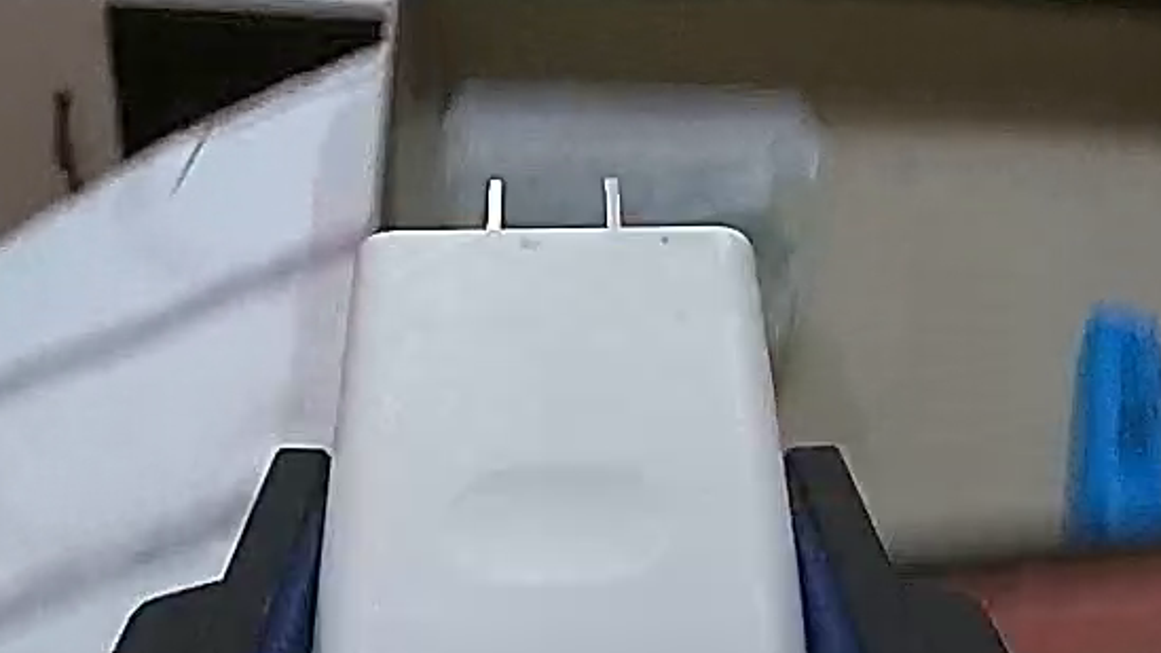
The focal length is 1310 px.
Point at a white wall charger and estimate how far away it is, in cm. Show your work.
Position in the image: (563, 480)
Edge pixels: (328, 517), (789, 517)
Apparent size = 789 − 328 = 461 px
Actual size ≈ 3.7 cm
Distance = focal length × actual size / apparent size = 1310 × 3.7 / 461 = 10.5 cm
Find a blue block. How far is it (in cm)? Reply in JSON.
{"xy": [1128, 425], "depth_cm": 28.6}
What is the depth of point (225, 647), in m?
0.084
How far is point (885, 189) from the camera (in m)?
0.386
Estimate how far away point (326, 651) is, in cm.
9.2
